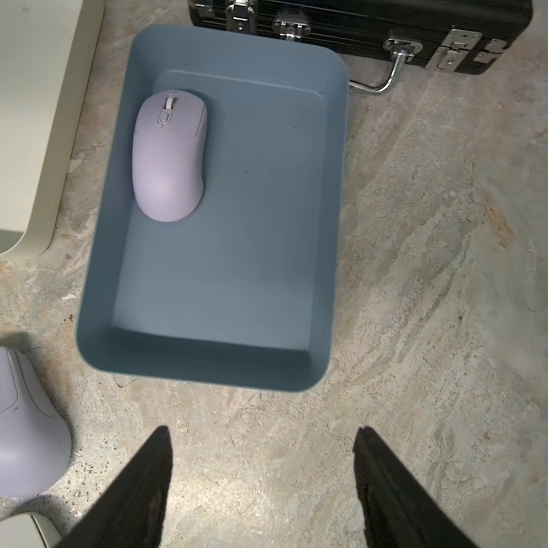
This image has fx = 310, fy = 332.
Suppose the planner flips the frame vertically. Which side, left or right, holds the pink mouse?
Left.

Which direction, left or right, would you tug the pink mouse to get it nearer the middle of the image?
Right.

